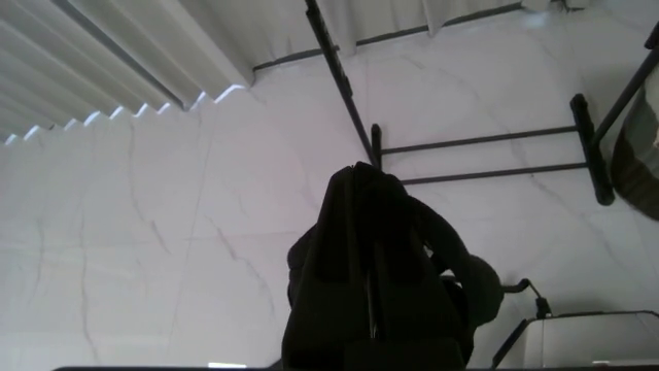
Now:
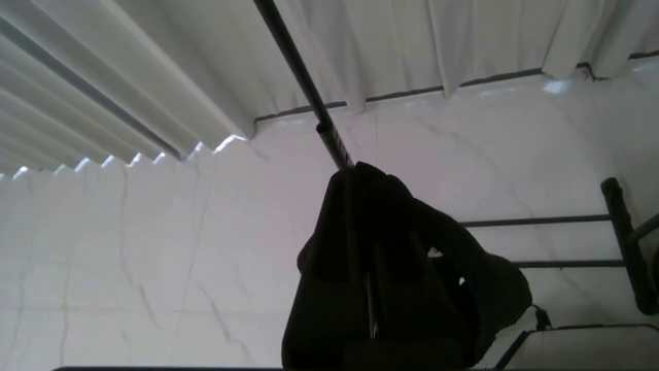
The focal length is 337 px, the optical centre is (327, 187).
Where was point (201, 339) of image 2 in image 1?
[210, 260]
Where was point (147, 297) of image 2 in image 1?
[159, 229]
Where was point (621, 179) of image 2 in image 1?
[587, 96]
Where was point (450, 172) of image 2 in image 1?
[434, 101]
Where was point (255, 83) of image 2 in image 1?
[253, 30]
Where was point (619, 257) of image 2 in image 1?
[583, 160]
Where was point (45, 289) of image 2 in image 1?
[63, 231]
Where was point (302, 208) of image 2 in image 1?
[299, 143]
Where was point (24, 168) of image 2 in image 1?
[35, 127]
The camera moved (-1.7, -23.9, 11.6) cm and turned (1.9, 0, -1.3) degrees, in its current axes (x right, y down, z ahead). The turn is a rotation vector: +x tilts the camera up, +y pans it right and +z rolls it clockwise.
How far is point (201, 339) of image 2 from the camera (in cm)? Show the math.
Match in image 1: (210, 260)
Lens distortion: small
Corrected for the turn = (210, 260) rotated by (-1.9, 0, 1.3) degrees = (207, 269)
Parallax in y = 269 - 339 = -70 px
Pixels from centre = 269 - 187 = 82 px
Depth = (focal length × move down - pixels from centre × move ahead) / parallax = (337 × (-23.9) - 82 × 11.6) / (-70) = (-8054.3 - 951.2) / (-70) = -9005.5 / (-70) = 128.7 cm
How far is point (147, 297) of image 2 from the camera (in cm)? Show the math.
Match in image 1: (159, 229)
Lens distortion: small
Corrected for the turn = (159, 229) rotated by (-1.9, 0, 1.3) degrees = (157, 237)
Parallax in y = 237 - 297 = -60 px
Pixels from centre = 237 - 187 = 50 px
Depth = (focal length × move down - pixels from centre × move ahead) / parallax = (337 × (-23.9) - 50 × 11.6) / (-60) = (-8054.3 - 580) / (-60) = -8634.3 / (-60) = 143.9 cm
